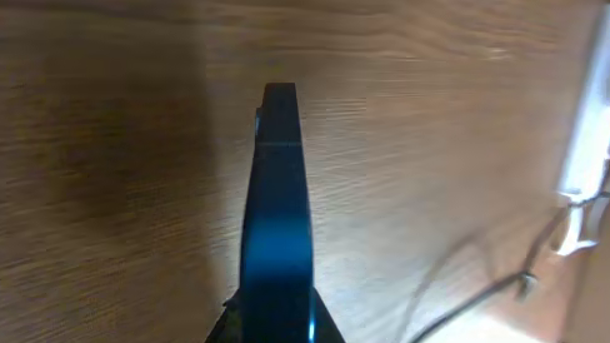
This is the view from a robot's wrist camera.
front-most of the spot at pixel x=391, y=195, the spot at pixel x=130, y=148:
The spot at pixel x=130, y=148
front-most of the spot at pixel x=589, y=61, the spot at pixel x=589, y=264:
The spot at pixel x=589, y=61
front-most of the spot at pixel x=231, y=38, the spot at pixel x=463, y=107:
The spot at pixel x=231, y=38
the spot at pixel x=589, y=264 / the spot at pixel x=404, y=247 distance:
0.784 m
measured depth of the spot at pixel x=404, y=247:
0.233 m
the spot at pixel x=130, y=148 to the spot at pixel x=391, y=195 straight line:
0.139 m
